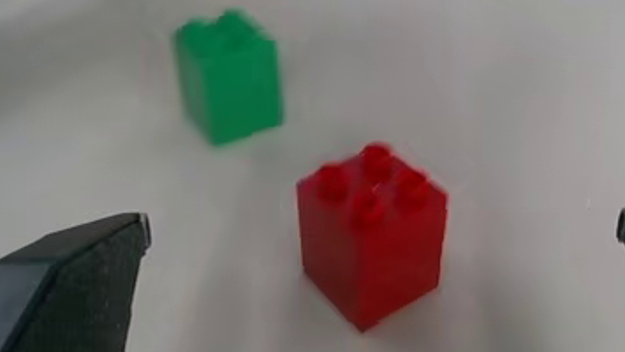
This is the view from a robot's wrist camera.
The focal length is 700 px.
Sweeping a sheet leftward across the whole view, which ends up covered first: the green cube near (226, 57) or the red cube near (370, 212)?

the red cube

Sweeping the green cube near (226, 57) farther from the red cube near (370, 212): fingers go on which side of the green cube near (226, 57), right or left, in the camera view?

right

